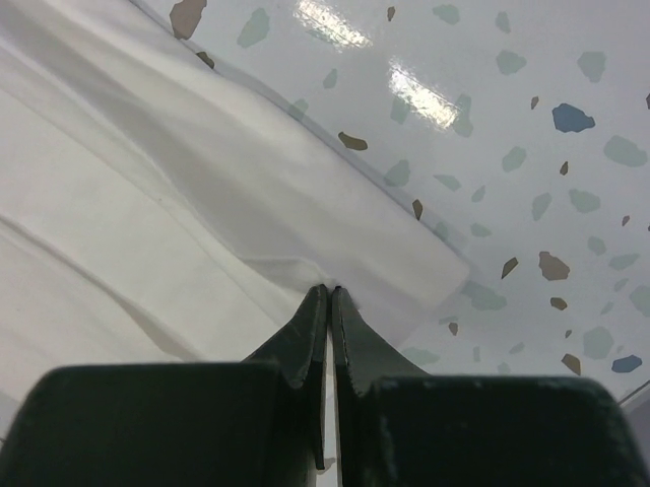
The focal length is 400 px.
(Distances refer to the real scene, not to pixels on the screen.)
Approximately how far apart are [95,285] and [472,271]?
0.204 m

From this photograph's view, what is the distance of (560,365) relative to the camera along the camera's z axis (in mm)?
226

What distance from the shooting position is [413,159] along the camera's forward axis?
18.6 cm

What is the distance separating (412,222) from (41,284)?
207 mm

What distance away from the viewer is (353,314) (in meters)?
0.117

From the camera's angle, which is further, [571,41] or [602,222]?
[602,222]

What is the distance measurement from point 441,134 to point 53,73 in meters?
0.176

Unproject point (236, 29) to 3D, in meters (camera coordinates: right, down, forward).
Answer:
(-0.041, -0.093, 0.168)

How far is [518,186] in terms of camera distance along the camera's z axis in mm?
188

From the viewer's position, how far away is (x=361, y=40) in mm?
167

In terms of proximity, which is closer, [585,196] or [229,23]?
[229,23]

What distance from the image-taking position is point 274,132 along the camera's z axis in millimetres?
179

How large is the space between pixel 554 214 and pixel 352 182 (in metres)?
0.099

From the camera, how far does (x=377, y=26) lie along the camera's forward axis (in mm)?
165

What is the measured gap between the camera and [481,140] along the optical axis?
18.1cm

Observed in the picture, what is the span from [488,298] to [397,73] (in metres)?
0.123

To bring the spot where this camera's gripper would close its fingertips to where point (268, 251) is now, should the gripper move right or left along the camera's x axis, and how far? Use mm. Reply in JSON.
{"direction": "left", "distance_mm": 32}

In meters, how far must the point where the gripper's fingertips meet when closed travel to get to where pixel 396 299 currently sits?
0.073

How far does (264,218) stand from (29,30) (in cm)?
12.7

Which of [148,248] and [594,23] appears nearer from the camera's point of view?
[594,23]

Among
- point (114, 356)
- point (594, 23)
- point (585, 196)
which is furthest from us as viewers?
point (114, 356)

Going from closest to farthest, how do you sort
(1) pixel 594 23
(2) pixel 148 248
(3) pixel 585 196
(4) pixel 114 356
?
(1) pixel 594 23 < (3) pixel 585 196 < (2) pixel 148 248 < (4) pixel 114 356

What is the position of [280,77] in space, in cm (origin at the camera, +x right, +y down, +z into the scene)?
(-2.3, -7.6, 17.4)

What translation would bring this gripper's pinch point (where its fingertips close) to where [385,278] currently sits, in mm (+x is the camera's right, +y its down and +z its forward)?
(28, -3, 57)

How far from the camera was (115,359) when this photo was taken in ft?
0.788

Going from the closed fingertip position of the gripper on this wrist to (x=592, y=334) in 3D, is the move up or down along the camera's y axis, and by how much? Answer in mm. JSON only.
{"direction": "down", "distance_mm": 29}

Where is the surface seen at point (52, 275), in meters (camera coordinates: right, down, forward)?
(-0.156, 0.014, 0.219)
